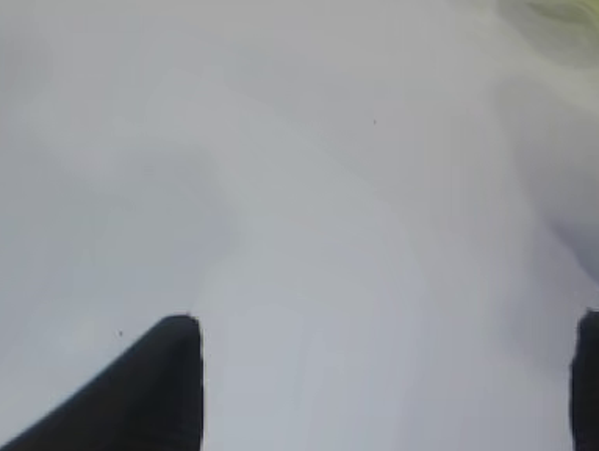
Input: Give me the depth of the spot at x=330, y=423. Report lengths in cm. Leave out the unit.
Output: 34.8
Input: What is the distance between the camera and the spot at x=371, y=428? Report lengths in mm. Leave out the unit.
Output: 345
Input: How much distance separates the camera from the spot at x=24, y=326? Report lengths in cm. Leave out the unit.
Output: 37.5
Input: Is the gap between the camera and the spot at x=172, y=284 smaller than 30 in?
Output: Yes
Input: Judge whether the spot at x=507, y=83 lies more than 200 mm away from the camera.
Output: Yes
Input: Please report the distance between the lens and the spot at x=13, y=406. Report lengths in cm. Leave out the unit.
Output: 36.3
